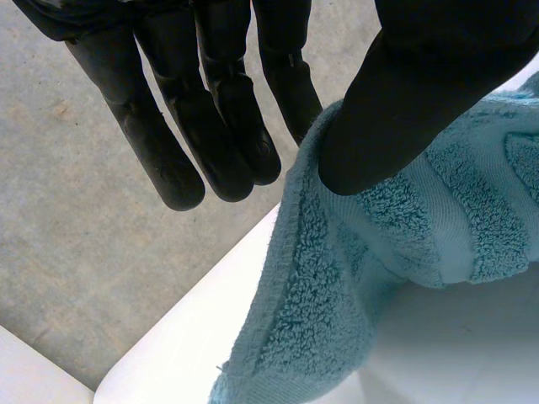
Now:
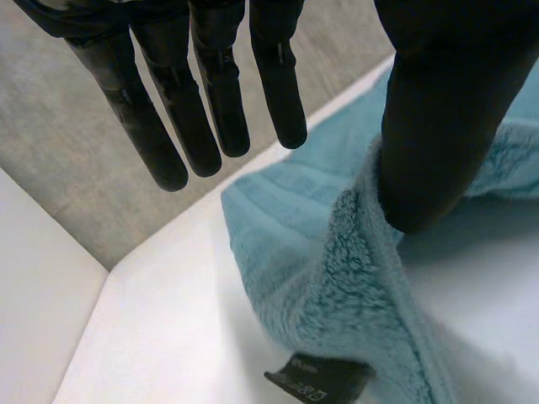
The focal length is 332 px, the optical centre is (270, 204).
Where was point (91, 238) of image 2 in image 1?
[72, 359]
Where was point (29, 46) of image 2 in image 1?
[3, 187]
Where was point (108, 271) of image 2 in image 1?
[93, 391]
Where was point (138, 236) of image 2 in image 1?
[121, 348]
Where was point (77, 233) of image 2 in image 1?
[58, 356]
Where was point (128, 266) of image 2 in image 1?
[115, 384]
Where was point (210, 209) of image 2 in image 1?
[193, 315]
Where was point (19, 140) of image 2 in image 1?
out of view
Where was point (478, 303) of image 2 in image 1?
out of view
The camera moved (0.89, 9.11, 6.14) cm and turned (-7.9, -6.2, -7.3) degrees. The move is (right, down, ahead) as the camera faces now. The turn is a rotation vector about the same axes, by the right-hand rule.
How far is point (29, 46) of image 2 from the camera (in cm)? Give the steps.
In image 1: (3, 187)
Lens distortion: small
Without the rotation = (3, 187) rotated by (7.9, 6.2, 7.3) degrees = (59, 114)
Parallax in y = 114 - 46 = 68 px
Pixels from centre = 114 - 204 = -90 px
Depth = (focal length * move down - pixels from centre * move ahead) / parallax = (332 * 9.11 - (-90) * 6.14) / 68 = (3024.52 - (-552.6)) / 68 = 3577.12 / 68 = 52.6 cm
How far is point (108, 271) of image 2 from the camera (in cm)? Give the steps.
In image 1: (93, 391)
Lens distortion: small
Without the rotation = (93, 391) rotated by (7.9, 6.2, 7.3) degrees = (128, 309)
Parallax in y = 309 - 271 = 38 px
Pixels from centre = 309 - 204 = 105 px
Depth = (focal length * move down - pixels from centre * move ahead) / parallax = (332 * 9.11 - 105 * 6.14) / 38 = (3024.52 - 644.7) / 38 = 2379.82 / 38 = 62.6 cm
